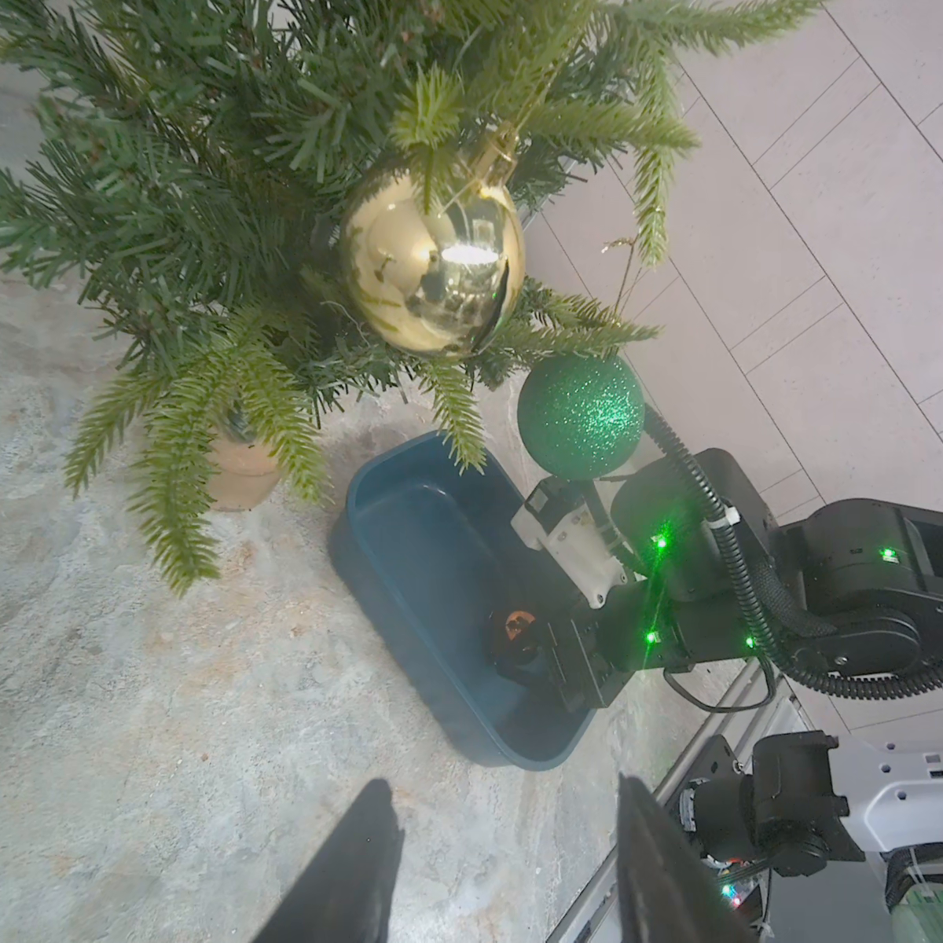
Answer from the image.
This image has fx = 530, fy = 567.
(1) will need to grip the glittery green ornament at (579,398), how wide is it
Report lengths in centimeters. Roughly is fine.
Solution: Somewhere near 5 cm.
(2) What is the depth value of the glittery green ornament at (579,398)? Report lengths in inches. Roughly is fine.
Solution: Estimated at 9 in.
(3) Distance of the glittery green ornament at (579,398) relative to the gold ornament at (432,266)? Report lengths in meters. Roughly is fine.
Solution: About 0.09 m apart.
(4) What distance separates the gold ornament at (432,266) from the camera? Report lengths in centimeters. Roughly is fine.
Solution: Close to 15 cm.
